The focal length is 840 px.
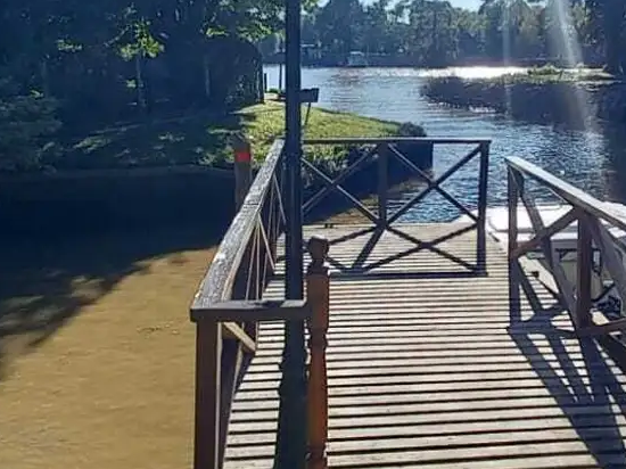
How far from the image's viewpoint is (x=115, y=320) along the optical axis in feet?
31.7

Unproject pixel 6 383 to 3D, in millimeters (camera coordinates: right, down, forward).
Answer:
(-2783, 1343, 7975)

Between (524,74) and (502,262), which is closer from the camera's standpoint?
(502,262)

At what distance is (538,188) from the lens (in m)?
17.4

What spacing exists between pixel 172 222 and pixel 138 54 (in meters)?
10.2

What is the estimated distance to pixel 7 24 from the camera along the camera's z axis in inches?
683

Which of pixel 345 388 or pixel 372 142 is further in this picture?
pixel 372 142

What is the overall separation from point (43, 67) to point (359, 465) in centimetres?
1626

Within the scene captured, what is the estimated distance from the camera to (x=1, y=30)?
1733 centimetres

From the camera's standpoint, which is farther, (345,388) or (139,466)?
(139,466)

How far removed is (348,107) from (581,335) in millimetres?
33393

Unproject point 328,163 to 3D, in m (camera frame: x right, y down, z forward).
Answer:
(0.29, -1.32, 15.38)

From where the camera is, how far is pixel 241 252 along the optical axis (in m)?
4.30

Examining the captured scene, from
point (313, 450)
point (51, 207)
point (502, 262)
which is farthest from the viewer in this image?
point (51, 207)

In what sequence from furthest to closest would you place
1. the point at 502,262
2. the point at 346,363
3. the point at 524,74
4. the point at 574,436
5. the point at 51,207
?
the point at 524,74 → the point at 51,207 → the point at 502,262 → the point at 346,363 → the point at 574,436

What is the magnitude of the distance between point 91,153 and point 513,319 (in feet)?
35.9

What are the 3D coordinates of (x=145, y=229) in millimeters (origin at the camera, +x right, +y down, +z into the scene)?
(-2774, -99, 14185)

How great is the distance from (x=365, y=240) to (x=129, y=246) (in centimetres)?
546

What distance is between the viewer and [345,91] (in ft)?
173

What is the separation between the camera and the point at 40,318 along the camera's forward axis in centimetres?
982

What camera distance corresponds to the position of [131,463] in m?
6.34

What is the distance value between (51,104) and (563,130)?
21.7m

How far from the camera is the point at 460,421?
4.52m
